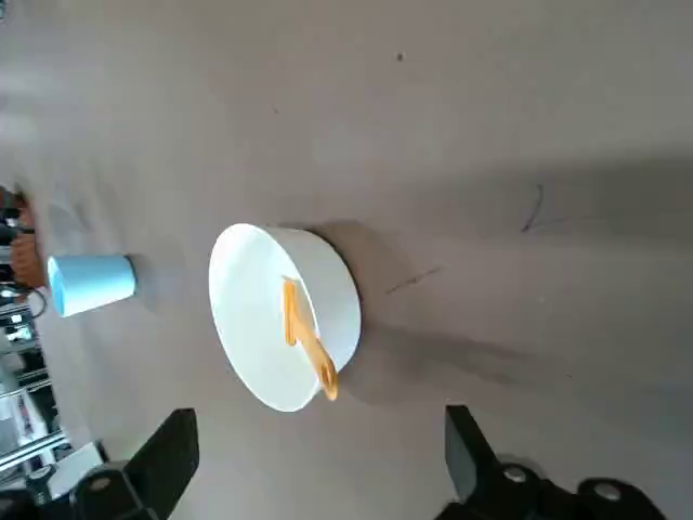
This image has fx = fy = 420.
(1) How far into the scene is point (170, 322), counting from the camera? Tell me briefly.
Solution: Roughly 49.5 cm.
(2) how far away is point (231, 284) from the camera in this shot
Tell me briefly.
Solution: Looks like 29.6 cm.
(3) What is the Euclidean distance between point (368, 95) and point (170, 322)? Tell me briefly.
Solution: About 38.8 cm apart.
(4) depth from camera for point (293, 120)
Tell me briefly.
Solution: Roughly 26.4 cm from the viewpoint.
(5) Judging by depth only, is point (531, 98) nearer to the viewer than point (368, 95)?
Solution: Yes.
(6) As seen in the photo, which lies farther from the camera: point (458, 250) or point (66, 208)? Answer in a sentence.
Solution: Point (66, 208) is further away.
